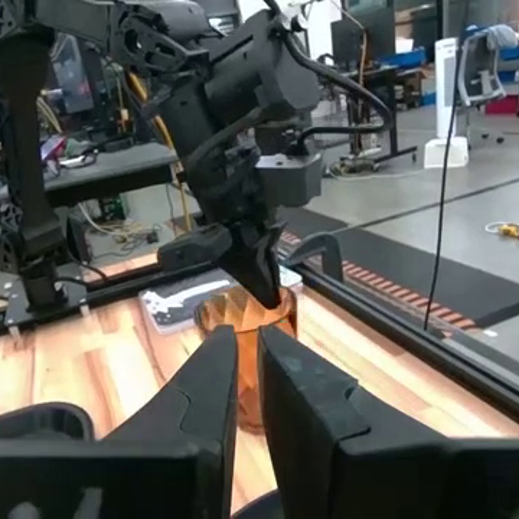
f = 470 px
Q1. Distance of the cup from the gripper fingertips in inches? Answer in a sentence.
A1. The fingertips are 14.0 in from the cup.

